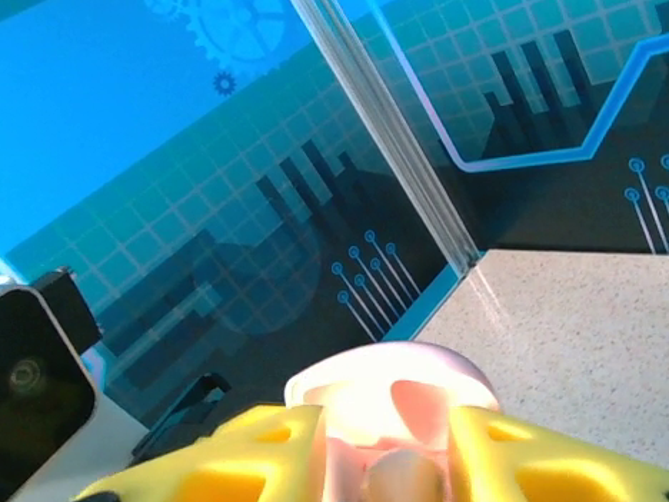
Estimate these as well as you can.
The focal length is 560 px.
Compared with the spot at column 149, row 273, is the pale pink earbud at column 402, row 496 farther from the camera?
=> no
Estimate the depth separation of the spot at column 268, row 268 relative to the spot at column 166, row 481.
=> 69.1 centimeters
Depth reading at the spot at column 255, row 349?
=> 75.6 centimeters
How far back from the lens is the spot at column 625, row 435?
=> 49.0 centimeters
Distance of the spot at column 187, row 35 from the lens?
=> 69.5 centimeters
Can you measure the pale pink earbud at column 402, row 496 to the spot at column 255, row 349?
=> 67.7 centimeters
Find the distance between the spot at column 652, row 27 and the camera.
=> 49.1 centimeters
